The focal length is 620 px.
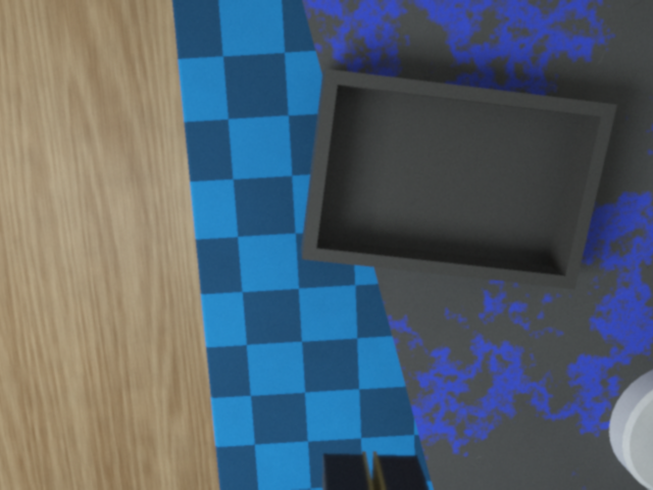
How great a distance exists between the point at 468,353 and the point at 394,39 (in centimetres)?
20.7

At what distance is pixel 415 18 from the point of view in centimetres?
36.8

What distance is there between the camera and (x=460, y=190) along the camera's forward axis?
0.390 metres

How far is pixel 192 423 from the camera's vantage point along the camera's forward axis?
1124 millimetres

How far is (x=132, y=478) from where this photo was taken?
1142 millimetres

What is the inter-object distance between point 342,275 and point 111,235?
738 millimetres

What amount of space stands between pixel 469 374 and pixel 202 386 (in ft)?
2.546

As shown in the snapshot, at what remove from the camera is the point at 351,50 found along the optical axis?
14.54 inches

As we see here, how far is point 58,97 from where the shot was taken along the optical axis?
98.0cm

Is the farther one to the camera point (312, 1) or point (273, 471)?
point (273, 471)

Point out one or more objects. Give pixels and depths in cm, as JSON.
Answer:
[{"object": "tray", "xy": [453, 179], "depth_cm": 38.8}]

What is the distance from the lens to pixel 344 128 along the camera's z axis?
0.376m

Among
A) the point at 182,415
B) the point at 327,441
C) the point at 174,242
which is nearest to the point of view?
the point at 327,441

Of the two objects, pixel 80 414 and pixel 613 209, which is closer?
pixel 613 209

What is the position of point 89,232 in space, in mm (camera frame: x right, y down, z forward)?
(-402, -22, 1033)

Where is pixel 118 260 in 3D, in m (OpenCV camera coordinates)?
(-0.356, 0.027, 1.047)

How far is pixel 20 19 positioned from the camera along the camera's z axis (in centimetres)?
95.0

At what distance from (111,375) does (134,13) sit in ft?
2.020
